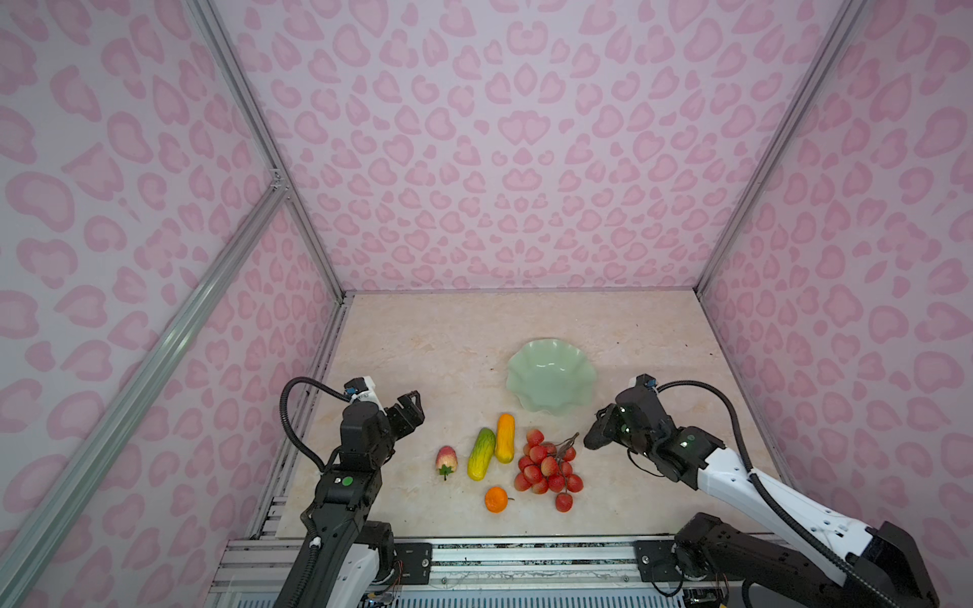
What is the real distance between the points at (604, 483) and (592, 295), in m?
0.592
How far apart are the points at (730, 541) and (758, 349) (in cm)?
59.2
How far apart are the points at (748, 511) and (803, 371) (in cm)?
53.8
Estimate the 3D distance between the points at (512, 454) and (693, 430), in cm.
40.8
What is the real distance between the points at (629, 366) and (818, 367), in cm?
40.4
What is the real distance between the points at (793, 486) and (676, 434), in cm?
53.5
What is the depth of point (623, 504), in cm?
82.4
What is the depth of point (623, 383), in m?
1.023
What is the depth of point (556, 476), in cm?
81.6
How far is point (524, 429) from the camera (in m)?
0.929
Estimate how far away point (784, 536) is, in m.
0.480
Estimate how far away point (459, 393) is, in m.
1.004
